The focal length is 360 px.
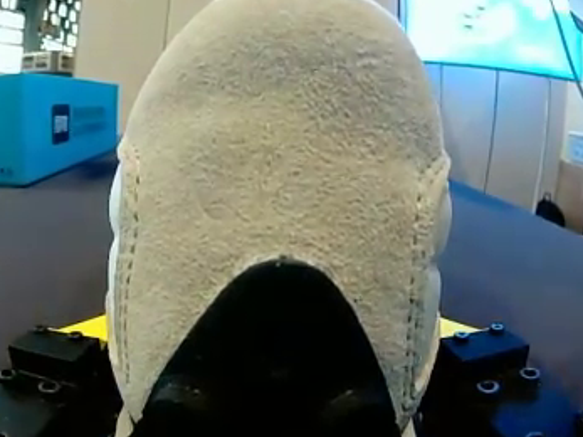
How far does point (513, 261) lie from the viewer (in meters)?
0.251

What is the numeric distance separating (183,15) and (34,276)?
8.047ft

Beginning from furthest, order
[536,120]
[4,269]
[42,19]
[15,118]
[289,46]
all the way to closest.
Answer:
[42,19]
[536,120]
[15,118]
[4,269]
[289,46]

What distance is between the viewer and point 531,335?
0.155m

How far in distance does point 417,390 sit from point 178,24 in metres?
2.585

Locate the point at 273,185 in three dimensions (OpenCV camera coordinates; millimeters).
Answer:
(-3, -5, 53)

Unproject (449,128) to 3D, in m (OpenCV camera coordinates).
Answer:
(1.085, -0.584, 2.198)

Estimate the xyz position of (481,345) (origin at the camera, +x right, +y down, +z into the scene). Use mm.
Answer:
(45, 31, 72)

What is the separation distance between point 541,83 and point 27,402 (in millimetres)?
2776

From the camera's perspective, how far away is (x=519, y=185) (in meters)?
2.309

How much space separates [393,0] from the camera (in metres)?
1.812

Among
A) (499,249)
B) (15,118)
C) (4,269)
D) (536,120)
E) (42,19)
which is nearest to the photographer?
(4,269)

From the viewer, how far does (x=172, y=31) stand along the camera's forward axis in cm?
212.5

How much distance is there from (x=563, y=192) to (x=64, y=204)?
3.088 metres

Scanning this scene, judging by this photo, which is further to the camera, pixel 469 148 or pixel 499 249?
pixel 469 148

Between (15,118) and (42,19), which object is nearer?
(15,118)

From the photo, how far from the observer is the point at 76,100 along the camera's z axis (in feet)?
1.498

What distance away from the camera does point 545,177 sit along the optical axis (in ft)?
7.489

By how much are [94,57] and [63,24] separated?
3.573m

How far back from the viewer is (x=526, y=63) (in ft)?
4.734

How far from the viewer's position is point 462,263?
0.819ft

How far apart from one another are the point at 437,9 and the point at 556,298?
1957 millimetres

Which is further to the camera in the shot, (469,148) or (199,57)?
(469,148)
